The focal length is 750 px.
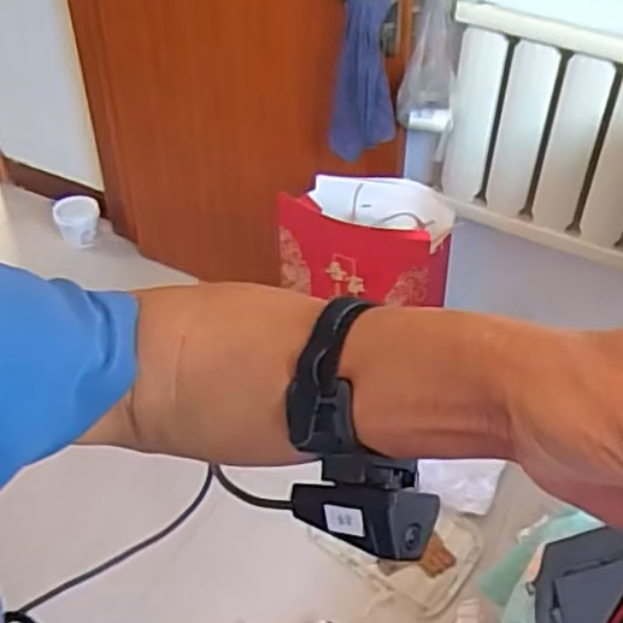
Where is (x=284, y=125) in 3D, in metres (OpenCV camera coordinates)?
(-0.071, -0.512, 2.055)

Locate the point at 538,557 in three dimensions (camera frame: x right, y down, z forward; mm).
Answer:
(345, 373, 1136)

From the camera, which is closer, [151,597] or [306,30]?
[151,597]

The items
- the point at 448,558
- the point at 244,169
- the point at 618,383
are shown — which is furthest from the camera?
the point at 244,169

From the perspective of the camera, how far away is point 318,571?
1.590 meters

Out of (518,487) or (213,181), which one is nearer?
(518,487)

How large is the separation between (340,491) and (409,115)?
1339 millimetres

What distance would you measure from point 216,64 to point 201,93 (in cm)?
13.1

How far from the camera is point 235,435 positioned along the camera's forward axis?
1.221ft

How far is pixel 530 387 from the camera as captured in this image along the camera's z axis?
249 millimetres

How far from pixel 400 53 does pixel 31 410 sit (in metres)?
1.327

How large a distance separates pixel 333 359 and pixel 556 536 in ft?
3.093

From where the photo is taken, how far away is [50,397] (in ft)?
1.132

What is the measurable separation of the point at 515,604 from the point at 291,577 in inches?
23.10

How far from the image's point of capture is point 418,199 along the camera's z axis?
1689 millimetres

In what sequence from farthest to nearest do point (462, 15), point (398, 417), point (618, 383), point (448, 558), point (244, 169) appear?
point (244, 169) → point (448, 558) → point (462, 15) → point (398, 417) → point (618, 383)

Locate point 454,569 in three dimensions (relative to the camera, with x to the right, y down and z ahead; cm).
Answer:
(30.5, 54.1, 160.2)

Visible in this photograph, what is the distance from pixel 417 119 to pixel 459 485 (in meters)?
0.829

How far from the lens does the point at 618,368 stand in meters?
0.227

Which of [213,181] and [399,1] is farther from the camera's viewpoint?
[213,181]

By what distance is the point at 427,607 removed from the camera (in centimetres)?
154.0

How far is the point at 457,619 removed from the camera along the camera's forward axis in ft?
4.925

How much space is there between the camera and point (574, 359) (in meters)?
0.241
